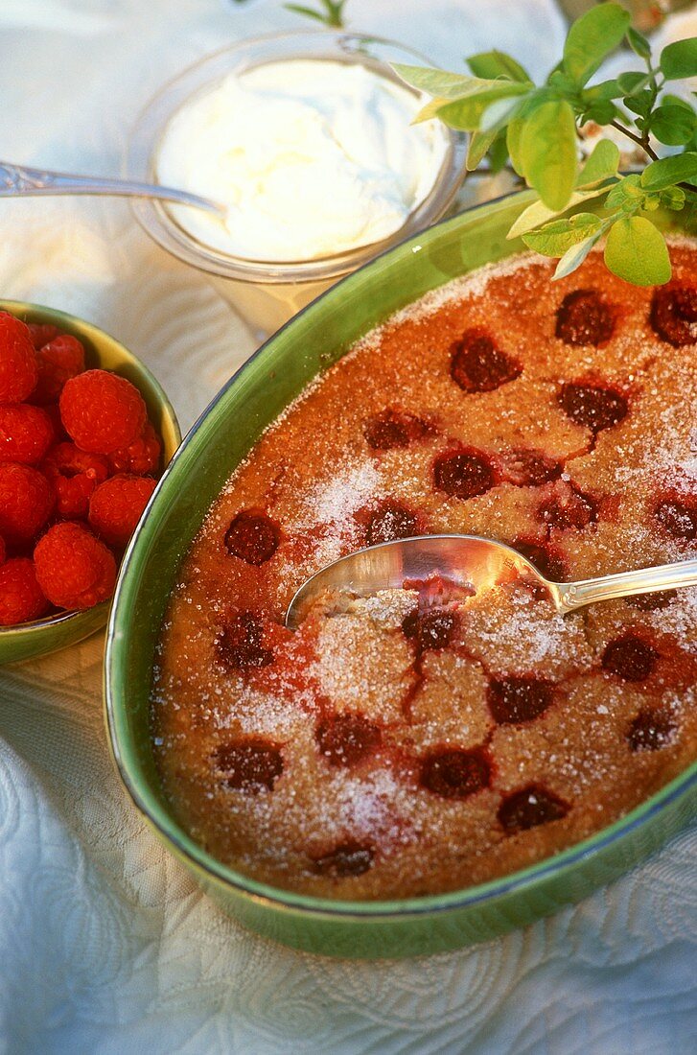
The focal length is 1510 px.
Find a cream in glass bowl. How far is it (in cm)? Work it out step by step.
Position in the image: (292, 165)
Edges: (137, 206), (456, 133)
Size in the image = sqrt((456 - 137)^2 + (206 - 133)^2) = 327 px
Actual size: about 11.0 cm
Depth = focal length * actual size / size in the image = 1510 * 11.0 / 327 = 50.8 cm
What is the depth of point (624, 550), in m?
0.410
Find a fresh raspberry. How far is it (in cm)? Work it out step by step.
Position in the image: (74, 567)
Edges: (49, 528), (98, 602)
Size in the image = sqrt((98 - 49)^2 + (602 - 528)^2) = 89 px
Actual size: about 2.5 cm
Depth = focal length * actual size / size in the image = 1510 * 2.5 / 89 = 42.4 cm
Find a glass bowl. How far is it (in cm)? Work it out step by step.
Position in the image: (269, 277)
Edges: (209, 277), (367, 37)
Size in the image = sqrt((367 - 209)^2 + (277 - 37)^2) = 287 px
Actual size: about 9.6 cm
Depth = focal length * actual size / size in the image = 1510 * 9.6 / 287 = 50.5 cm
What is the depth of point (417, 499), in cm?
42.1
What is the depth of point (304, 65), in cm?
53.6
